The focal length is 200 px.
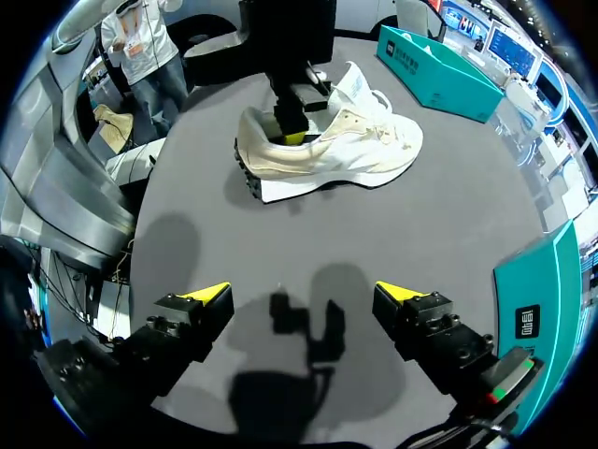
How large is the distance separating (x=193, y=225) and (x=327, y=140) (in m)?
0.216

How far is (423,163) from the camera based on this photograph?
30.1cm

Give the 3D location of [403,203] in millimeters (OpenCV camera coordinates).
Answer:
(148, -18, 268)

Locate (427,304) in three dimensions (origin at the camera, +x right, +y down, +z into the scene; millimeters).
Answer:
(52, 37, 65)

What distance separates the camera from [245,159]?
215 mm

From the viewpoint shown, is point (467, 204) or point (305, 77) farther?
point (467, 204)

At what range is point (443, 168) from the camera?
297 millimetres

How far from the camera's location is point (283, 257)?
0.240 metres

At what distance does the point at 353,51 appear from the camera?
0.533m

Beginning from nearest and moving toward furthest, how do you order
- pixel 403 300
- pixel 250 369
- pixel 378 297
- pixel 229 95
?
pixel 403 300
pixel 378 297
pixel 250 369
pixel 229 95

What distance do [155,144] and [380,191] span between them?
87.8 centimetres

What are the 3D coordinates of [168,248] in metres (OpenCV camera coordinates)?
(-0.201, 0.049, 0.244)

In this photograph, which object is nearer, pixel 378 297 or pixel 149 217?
pixel 378 297

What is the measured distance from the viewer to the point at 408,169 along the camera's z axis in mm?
294

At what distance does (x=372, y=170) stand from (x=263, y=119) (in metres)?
0.158

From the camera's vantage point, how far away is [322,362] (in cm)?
18.4

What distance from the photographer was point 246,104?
0.374 metres

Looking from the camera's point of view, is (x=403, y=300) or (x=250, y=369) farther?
(x=250, y=369)

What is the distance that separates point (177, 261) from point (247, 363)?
16.8 cm

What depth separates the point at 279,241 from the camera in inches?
9.79

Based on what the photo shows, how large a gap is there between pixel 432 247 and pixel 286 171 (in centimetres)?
22.6

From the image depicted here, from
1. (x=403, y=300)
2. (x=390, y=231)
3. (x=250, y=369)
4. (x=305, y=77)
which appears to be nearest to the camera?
(x=403, y=300)

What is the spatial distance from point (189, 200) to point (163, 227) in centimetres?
6.2
